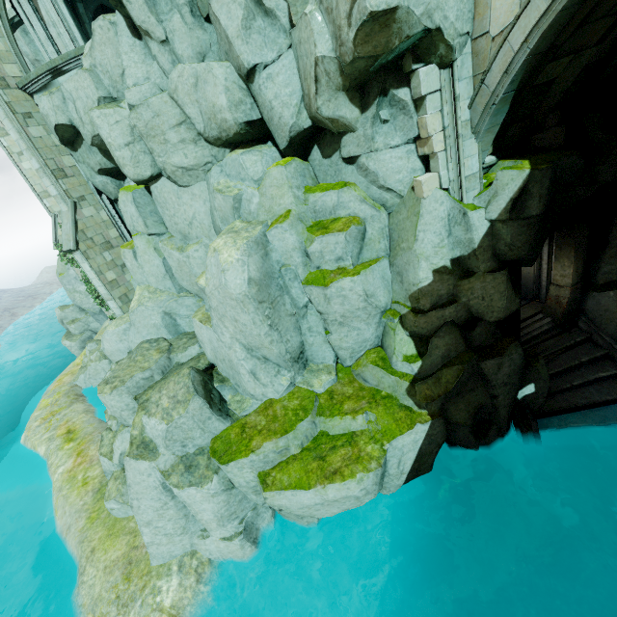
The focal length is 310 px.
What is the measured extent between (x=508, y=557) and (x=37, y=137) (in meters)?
21.2

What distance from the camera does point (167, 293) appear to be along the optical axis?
541 inches

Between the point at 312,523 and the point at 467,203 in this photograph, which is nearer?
the point at 467,203

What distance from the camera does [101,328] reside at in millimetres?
26750

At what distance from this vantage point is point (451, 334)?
343 inches

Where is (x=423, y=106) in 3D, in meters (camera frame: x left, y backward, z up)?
(-2.57, -6.89, 4.51)

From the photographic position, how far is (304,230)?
30.7 ft

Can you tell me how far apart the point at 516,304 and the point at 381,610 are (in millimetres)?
8792

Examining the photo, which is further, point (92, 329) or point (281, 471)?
point (92, 329)

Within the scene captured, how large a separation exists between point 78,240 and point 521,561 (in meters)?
18.9

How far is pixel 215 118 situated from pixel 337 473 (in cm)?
1051

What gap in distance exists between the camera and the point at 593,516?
8.07 m

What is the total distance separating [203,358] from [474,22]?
11.9 m

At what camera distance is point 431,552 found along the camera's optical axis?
850 centimetres

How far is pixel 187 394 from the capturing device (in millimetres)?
9055

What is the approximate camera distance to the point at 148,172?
1102cm

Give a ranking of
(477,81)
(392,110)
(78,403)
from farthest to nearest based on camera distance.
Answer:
(78,403), (392,110), (477,81)

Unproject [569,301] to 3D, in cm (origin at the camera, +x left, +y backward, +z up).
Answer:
(-904, -1070, 25)

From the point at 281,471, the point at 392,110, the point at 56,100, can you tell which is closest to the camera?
the point at 392,110

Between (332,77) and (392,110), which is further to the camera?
(392,110)

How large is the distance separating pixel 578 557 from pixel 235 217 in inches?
514

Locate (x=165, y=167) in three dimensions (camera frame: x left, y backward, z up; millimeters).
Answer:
(4884, -10523, 4818)

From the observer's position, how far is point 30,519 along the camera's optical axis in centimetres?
1429
